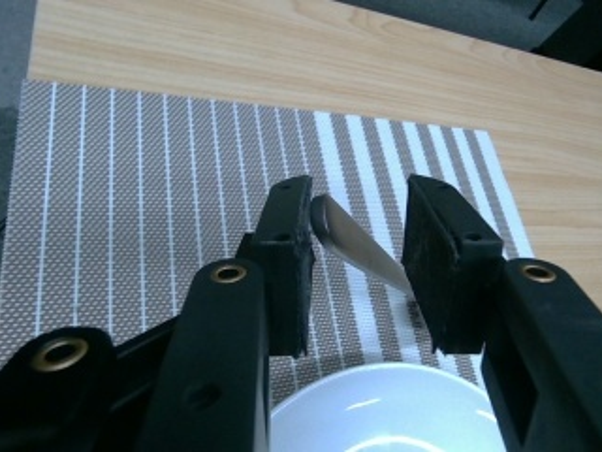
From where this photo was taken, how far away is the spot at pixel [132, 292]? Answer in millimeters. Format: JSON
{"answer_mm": 189}
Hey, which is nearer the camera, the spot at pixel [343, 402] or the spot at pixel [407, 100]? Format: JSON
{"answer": "spot at pixel [343, 402]"}
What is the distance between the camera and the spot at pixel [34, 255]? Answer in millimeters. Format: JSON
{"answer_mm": 184}
